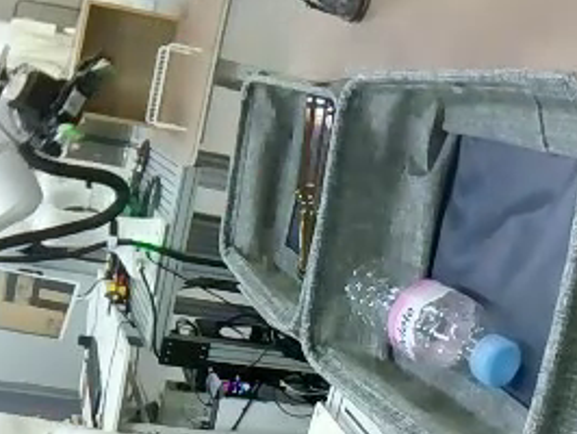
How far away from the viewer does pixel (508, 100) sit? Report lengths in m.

0.49 m.

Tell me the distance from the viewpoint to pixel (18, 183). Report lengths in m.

1.04 m.

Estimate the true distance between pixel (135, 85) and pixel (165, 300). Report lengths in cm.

77 cm.

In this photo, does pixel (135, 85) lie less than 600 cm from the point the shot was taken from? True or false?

True.

